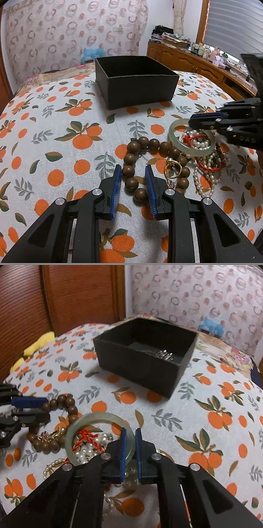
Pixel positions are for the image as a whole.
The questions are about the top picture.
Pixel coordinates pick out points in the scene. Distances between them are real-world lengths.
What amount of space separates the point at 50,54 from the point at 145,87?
6.688 feet

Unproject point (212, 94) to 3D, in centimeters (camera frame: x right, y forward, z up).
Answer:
(24.3, 30.3, 11.5)

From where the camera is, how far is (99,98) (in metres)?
0.219

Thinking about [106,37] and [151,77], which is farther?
[106,37]

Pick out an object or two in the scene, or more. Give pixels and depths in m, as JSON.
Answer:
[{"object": "desk", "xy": [53, 131], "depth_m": 0.157}, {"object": "black box", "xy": [140, 91], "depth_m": 0.191}, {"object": "wooden beads", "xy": [132, 182], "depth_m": 0.112}]

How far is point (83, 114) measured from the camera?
185 mm

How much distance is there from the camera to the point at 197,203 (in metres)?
0.066

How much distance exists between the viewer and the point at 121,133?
16.6 centimetres

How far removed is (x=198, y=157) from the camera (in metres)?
0.139

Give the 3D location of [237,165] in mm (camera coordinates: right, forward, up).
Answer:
(173, 143, -52)

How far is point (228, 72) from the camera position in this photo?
0.995 metres

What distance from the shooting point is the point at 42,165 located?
120 mm

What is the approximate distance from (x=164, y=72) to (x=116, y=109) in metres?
0.129

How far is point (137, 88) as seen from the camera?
0.605 ft

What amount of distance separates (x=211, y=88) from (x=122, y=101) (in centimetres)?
32.7

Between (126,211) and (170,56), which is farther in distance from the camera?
(170,56)

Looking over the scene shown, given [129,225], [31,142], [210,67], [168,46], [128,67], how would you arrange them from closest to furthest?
[129,225]
[31,142]
[128,67]
[210,67]
[168,46]

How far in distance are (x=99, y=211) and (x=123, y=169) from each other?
0.063 meters
